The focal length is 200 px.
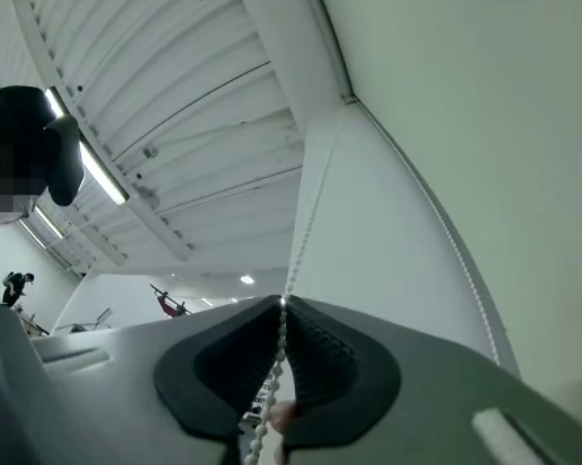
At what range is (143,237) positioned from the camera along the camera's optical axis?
2215mm

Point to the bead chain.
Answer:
(283, 333)

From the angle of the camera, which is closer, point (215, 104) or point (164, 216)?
point (215, 104)

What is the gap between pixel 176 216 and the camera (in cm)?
185.7

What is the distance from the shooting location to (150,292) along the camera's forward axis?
13.449ft

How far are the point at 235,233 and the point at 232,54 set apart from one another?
4.923 ft

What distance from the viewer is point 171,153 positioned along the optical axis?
1325mm

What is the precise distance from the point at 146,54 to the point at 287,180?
1.327 meters

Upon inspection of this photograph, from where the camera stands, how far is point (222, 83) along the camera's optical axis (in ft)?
3.060

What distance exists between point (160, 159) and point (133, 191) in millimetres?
602

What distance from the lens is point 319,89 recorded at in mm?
729

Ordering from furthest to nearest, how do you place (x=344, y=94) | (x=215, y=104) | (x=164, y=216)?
(x=164, y=216), (x=215, y=104), (x=344, y=94)

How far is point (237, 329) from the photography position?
0.077 meters

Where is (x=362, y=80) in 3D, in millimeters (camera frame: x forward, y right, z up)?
(445, 207, 426)

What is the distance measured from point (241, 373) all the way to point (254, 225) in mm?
1743

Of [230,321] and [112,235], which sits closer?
[230,321]

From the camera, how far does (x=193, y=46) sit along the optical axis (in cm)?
77.0

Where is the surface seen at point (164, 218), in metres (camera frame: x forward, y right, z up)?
(1.904, -1.356, 0.126)
